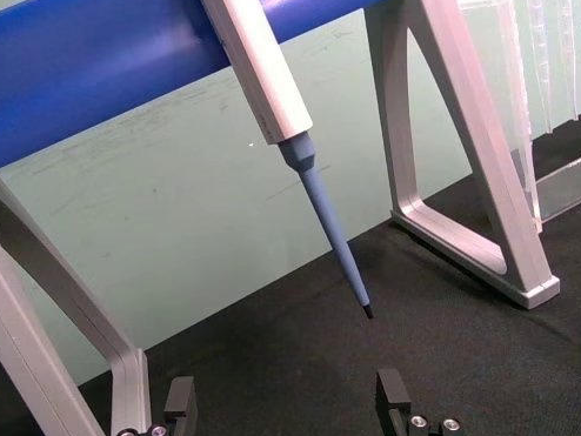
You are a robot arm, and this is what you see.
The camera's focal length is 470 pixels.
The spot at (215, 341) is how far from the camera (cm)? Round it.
39 cm
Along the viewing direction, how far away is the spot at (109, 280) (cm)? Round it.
67 cm
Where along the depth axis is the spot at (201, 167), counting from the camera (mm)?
666 mm
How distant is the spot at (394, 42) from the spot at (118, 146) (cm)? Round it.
42 cm
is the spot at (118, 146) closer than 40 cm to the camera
nope
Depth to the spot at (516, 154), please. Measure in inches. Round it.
15 in
